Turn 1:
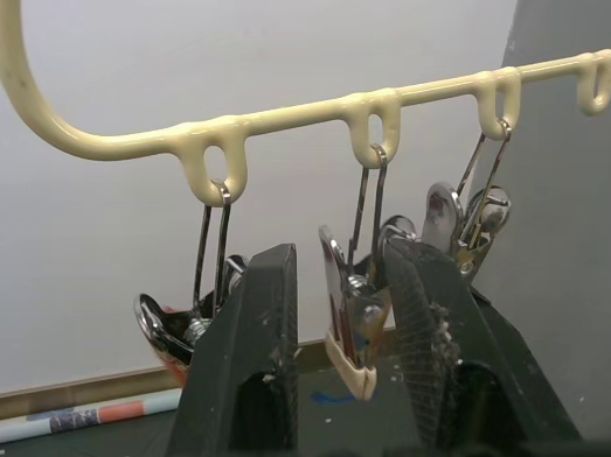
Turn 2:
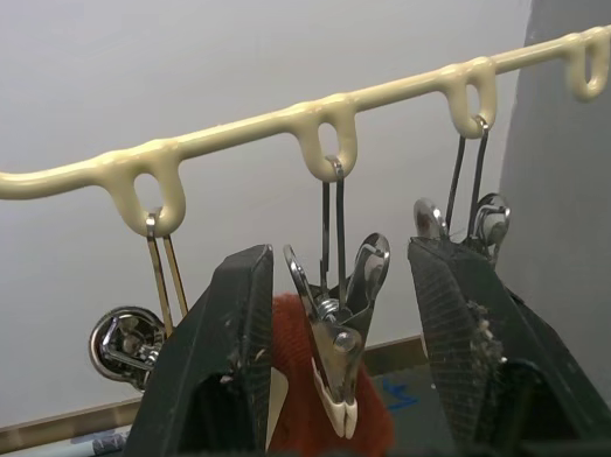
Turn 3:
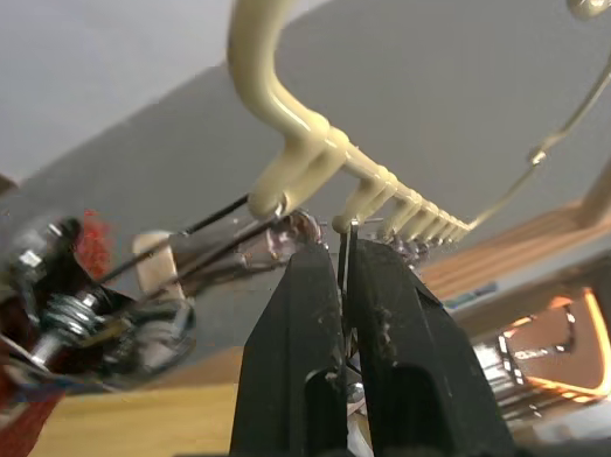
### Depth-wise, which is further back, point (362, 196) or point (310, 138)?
point (362, 196)

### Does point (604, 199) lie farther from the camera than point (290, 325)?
Yep

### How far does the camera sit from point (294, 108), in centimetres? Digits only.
9.1

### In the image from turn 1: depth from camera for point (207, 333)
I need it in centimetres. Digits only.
7.3

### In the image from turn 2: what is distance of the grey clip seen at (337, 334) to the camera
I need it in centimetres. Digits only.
13.0

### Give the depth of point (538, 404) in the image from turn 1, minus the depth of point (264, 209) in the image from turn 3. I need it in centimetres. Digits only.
-3.8

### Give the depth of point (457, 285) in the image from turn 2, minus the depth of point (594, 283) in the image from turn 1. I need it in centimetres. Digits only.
-67.5

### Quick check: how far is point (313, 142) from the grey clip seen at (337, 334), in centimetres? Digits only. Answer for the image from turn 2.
5.4

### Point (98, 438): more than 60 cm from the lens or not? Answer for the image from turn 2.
Yep

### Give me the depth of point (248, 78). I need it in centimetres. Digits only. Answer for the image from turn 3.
9.1

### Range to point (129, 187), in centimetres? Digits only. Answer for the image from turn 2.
9.8

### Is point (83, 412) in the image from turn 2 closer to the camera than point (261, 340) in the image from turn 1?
Nope

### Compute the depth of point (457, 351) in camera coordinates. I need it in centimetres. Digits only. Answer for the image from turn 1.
6.6

